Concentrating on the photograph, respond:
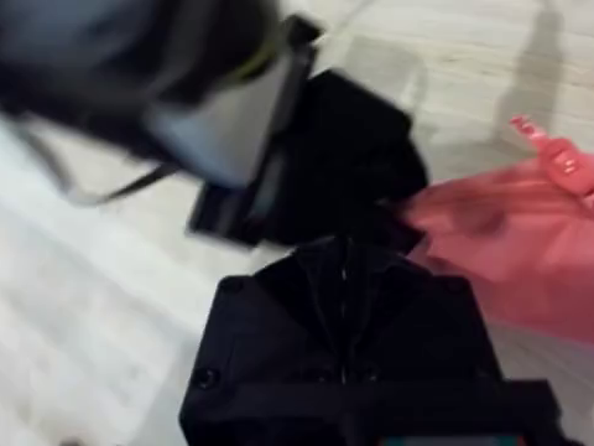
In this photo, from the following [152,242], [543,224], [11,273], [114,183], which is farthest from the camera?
[11,273]

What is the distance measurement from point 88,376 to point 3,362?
5.12 inches

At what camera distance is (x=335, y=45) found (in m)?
0.373

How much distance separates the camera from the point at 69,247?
0.491m

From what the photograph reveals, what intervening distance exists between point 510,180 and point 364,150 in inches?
3.12

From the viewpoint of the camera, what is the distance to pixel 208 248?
0.404 meters

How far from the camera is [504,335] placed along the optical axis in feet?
0.916

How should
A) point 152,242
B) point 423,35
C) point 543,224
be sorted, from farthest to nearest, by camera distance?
point 152,242
point 423,35
point 543,224

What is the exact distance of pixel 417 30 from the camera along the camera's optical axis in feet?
1.111

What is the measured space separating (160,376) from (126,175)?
196mm

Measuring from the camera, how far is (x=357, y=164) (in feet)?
0.648

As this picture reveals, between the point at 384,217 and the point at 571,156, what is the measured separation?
93 millimetres

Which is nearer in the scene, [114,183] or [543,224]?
[543,224]

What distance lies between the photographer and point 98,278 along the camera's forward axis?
1.522 feet

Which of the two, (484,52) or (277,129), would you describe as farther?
(484,52)

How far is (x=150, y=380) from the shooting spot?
41.3 centimetres

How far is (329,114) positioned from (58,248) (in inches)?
16.14

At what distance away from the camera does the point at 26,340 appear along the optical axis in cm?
49.9

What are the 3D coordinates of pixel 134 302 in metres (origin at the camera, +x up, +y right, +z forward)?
(-0.074, -0.149, 0.436)

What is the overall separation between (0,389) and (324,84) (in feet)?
1.648

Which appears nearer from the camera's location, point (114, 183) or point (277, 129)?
point (277, 129)

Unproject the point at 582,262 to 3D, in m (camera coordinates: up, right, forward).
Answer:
(-0.019, 0.141, 0.212)

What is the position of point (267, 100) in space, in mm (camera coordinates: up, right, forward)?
(44, -10, 165)
